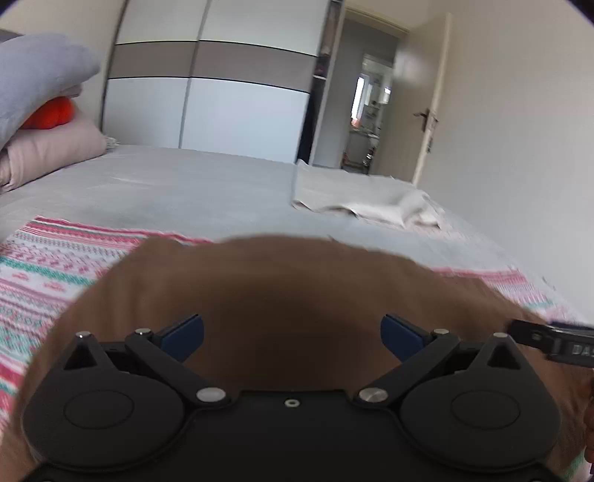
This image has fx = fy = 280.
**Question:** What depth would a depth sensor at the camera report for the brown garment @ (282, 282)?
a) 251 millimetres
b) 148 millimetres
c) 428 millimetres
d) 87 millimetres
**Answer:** a

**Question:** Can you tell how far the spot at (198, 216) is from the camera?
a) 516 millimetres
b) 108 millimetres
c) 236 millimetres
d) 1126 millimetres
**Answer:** a

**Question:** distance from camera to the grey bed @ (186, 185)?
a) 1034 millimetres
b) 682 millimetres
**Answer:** b

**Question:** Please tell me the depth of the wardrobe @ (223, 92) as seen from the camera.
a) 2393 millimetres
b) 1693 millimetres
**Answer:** b

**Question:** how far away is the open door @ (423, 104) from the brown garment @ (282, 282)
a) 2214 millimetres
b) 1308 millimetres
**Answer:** a

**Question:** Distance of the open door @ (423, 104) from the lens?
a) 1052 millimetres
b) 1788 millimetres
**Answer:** b

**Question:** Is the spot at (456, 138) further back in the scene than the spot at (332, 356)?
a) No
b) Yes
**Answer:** b

